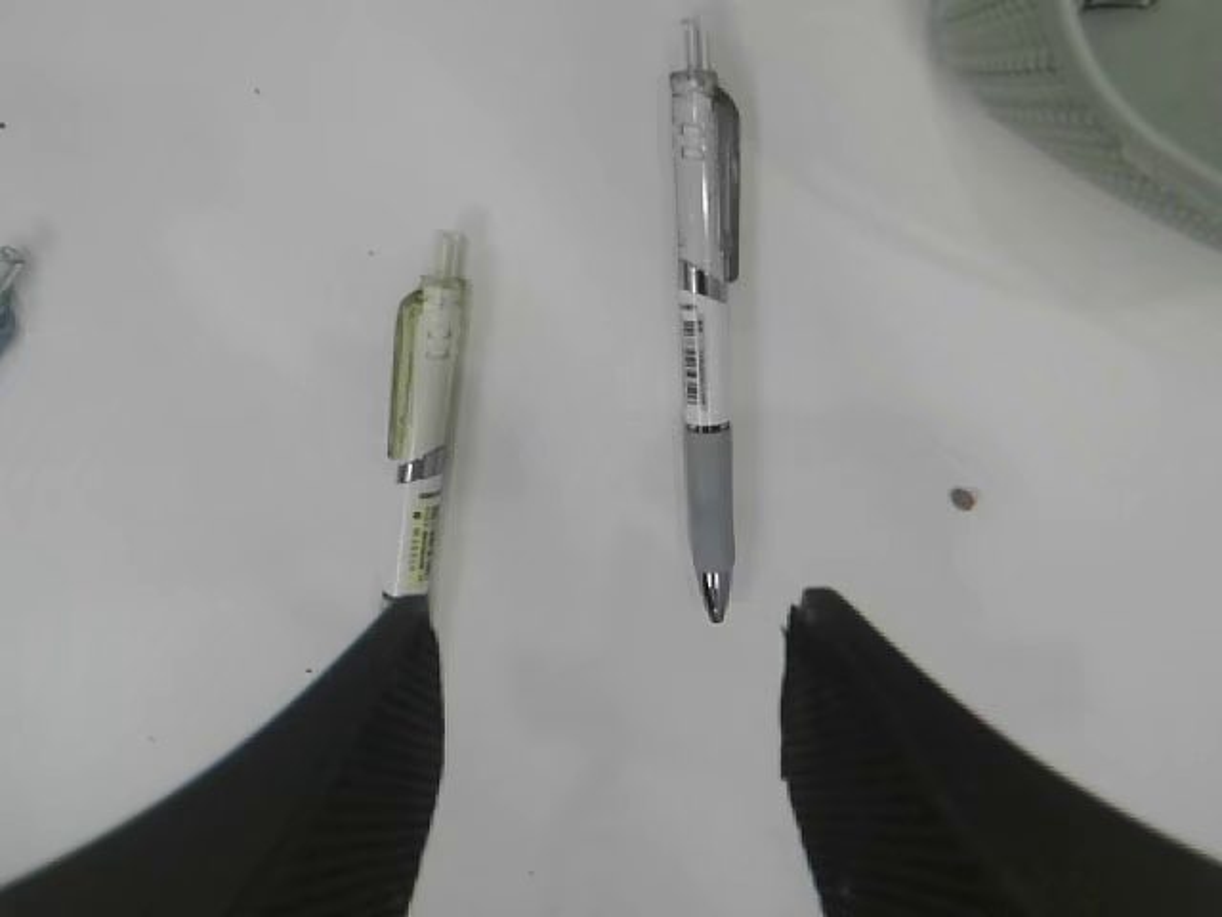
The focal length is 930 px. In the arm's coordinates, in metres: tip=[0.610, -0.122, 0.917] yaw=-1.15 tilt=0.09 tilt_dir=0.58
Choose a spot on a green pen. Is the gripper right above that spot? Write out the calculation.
Green pen: at (424, 411)
Going straight down, the gripper lands at: (603, 359)
Gap right in the picture ≈ -0.045 m
Gap up in the picture ≈ -0.012 m
Picture right, in the arm's axes = (cos(yaw), sin(yaw)) = (cos(-1.15), sin(-1.15)) = (0.408, -0.913)
Picture up, in the arm's axes = (-sin(yaw), cos(yaw)) = (0.913, 0.408)
Move = gap right × picture right + gap up × picture up = -0.045 × (0.408, -0.913) + (-0.012) × (0.913, 0.408) = (-0.029, 0.036) m
New position = tip + move = (0.610, -0.122) + (-0.029, 0.036) = (0.581, -0.086) m
Distance to move = √((-0.029)² + 0.036²) = 0.046 m
Lined up (within 0.02 m)? 0.046 ≥ 0.02, so no
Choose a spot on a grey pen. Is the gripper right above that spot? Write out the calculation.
Grey pen: at (699, 363)
Going straight down, the gripper lands at: (603, 359)
Gap right in the picture ≈ 0.024 m
Gap up in the picture ≈ 0.001 m
Picture right, in the arm's axes = (cos(yaw), sin(yaw)) = (cos(-1.15), sin(-1.15)) = (0.408, -0.913)
Picture up, in the arm's axes = (-sin(yaw), cos(yaw)) = (0.913, 0.408)
Move = gap right × picture right + gap up × picture up = 0.024 × (0.408, -0.913) + 0.001 × (0.913, 0.408) = (0.011, -0.022) m
New position = tip + move = (0.610, -0.122) + (0.011, -0.022) = (0.621, -0.144) m
Distance to move = √(0.011² + (-0.022)²) = 0.025 m
Lined up (within 0.02 m)? 0.025 ≥ 0.02, so no
